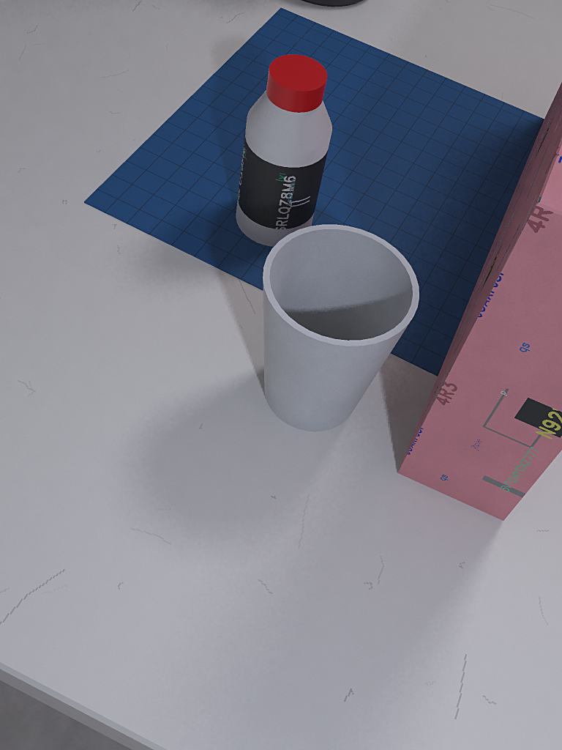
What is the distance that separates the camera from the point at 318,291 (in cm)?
41.7

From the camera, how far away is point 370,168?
54.7cm

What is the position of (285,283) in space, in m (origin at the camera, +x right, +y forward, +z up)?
(0.002, 0.399, 0.044)

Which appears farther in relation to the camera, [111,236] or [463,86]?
[463,86]

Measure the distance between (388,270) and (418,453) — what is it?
3.46 inches

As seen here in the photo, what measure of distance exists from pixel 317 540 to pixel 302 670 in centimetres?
6.1

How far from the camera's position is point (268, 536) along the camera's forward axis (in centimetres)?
39.3

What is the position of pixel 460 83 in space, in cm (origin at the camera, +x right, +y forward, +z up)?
(13.2, 61.4, 21.5)

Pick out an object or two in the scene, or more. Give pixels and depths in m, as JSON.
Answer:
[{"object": "bottle", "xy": [284, 151], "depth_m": 0.438}]

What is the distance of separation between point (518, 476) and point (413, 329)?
123 mm

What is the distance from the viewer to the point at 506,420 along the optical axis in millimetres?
355

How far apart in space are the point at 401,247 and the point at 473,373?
0.609ft

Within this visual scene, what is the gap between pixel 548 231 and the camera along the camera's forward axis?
274 mm

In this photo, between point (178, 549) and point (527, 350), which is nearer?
point (527, 350)

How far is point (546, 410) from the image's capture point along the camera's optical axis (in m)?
0.340

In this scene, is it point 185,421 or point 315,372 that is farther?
point 185,421

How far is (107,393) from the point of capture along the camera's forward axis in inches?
16.77

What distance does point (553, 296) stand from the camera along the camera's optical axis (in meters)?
0.294
